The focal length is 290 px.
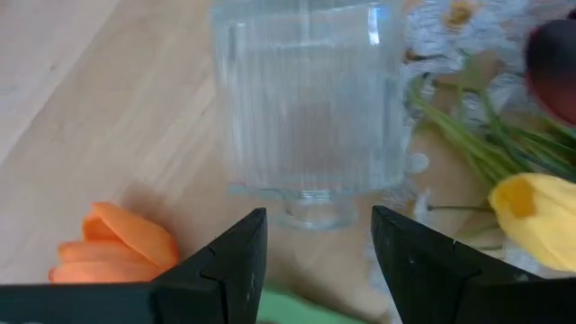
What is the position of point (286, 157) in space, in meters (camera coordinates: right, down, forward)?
(-0.002, -0.003, 0.128)

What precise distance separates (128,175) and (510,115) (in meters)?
0.168

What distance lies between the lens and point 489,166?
5.02 inches

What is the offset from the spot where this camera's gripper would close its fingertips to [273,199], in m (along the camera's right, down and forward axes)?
(-0.018, -0.003, 0.025)

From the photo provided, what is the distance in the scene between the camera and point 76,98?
12.4 cm

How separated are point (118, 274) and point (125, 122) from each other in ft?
0.205

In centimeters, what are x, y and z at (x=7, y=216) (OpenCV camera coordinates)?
(-12.6, 2.3, 12.9)

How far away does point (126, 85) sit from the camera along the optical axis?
0.124 metres

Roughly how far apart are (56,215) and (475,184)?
19.2cm

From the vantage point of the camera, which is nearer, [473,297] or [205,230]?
[473,297]

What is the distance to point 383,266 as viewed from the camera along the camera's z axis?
9.5 cm

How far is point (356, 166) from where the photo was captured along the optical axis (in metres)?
0.128

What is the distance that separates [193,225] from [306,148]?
63 millimetres

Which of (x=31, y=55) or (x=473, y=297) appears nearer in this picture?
(x=473, y=297)

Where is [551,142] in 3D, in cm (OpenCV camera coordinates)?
(10.7, -0.9, 11.8)

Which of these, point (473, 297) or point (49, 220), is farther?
point (49, 220)

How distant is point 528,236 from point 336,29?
10.6cm

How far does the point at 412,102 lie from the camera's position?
125 mm

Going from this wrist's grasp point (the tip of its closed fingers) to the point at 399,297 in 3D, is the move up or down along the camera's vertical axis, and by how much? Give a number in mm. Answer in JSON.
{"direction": "down", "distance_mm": 20}

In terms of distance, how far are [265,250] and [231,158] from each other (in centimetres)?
4.9

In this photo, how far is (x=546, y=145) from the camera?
0.390 feet

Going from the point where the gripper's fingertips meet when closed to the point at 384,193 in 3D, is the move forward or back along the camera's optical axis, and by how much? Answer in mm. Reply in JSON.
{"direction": "forward", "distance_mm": 25}

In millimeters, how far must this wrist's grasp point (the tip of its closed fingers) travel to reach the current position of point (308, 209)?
26

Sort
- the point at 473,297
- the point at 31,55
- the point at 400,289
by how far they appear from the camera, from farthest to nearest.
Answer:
1. the point at 31,55
2. the point at 400,289
3. the point at 473,297

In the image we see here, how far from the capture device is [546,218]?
0.327ft

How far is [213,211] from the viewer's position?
0.440 ft

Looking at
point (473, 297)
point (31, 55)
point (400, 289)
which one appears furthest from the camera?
point (31, 55)
